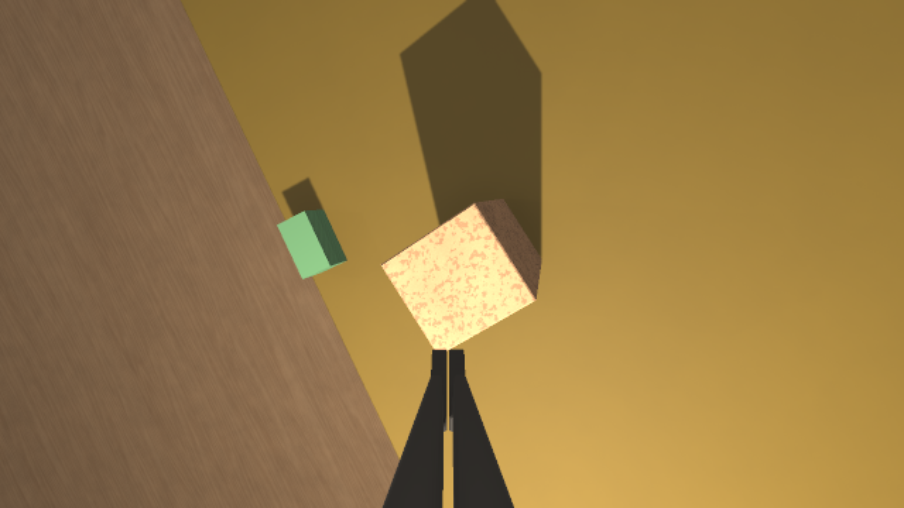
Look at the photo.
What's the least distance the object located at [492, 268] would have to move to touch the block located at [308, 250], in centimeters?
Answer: 9.5
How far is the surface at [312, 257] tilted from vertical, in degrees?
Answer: 90
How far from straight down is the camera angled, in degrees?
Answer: 15
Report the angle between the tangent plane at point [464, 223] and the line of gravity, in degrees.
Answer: 90
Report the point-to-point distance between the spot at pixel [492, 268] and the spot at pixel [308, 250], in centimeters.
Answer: 21.0
